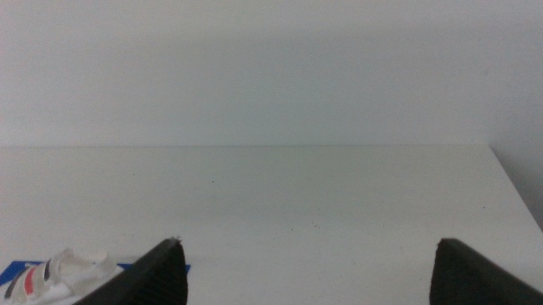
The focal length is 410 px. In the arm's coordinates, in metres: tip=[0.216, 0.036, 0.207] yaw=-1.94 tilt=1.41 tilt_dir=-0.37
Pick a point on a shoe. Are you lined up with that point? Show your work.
Shoe: pixel (52, 283)
Going straight down, the gripper lands: below the picture
Offset right in the picture ≈ -0.232 m
Offset up in the picture ≈ 0.188 m
Picture right, in the arm's axes = (cos(yaw), sin(yaw)) = (cos(-1.94), sin(-1.94)) = (-0.361, -0.933)
Picture up, in the arm's axes = (-sin(yaw), cos(yaw)) = (0.933, -0.361)
Move = offset right × picture right + offset up × picture up = -0.232 × (-0.361, -0.933) + 0.188 × (0.933, -0.361) = (0.259, 0.149) m
New position = tip + move = (0.216, 0.036) + (0.259, 0.149) = (0.475, 0.185) m
Length of the move = √(0.259² + 0.149²) = 0.299 m
Lined up (within 0.02 m)? 0.299 ≥ 0.02, so no
